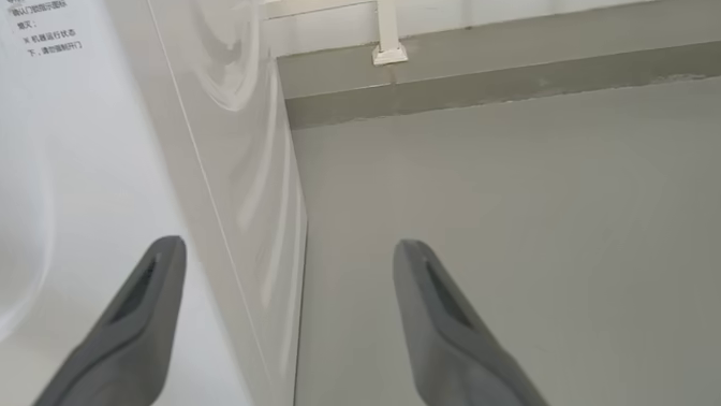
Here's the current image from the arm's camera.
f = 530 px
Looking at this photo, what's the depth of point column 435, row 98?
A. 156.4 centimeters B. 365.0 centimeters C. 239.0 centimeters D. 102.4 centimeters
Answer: D. 102.4 centimeters
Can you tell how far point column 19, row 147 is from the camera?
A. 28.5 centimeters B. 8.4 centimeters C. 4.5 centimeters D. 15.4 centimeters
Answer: A. 28.5 centimeters
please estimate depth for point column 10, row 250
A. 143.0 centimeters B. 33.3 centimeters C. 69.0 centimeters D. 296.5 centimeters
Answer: B. 33.3 centimeters
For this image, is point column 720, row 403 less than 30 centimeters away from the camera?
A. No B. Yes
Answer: A. No
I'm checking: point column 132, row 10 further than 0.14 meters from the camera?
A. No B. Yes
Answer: B. Yes
